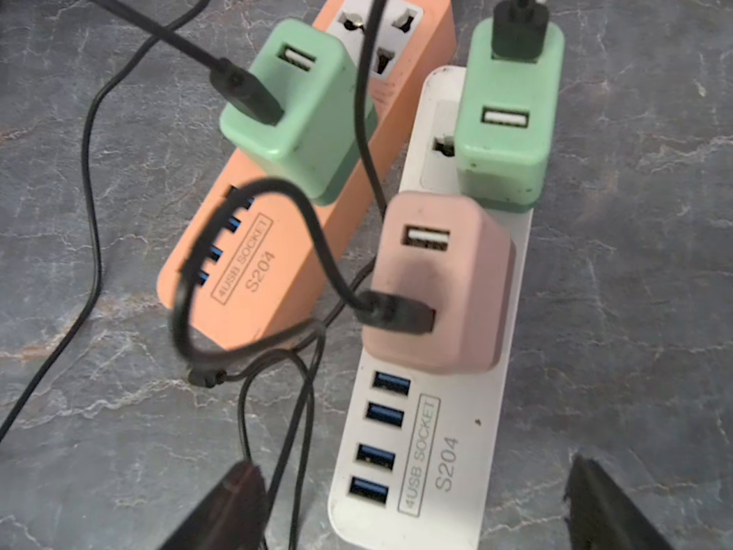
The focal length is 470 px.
please estimate depth for the spot at (58, 194)
Use mm. No need to be exact.
244 millimetres
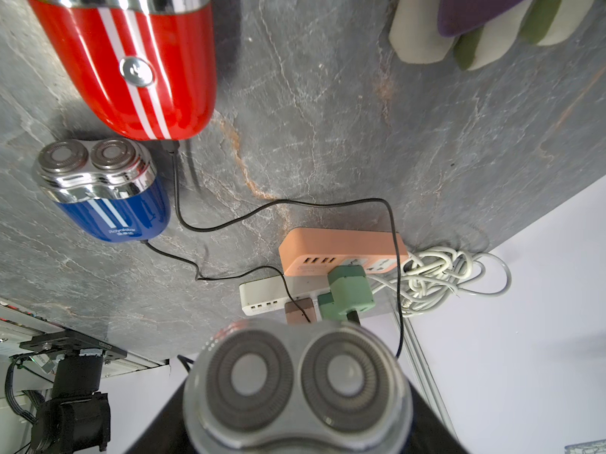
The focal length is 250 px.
please estimate depth for the spot at (178, 258)
Use mm. No need to be exact.
262 millimetres
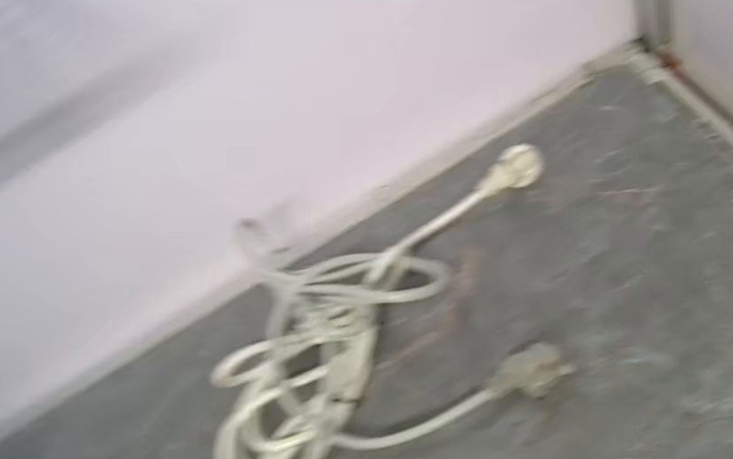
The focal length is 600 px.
please estimate depth for the spot at (721, 95)
Use mm. No need to be exact.
482 millimetres
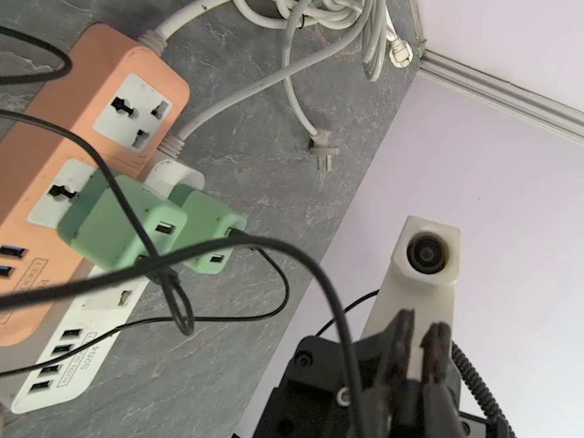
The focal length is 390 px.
please estimate depth for the spot at (57, 171)
Use mm. No need to be exact.
226 millimetres
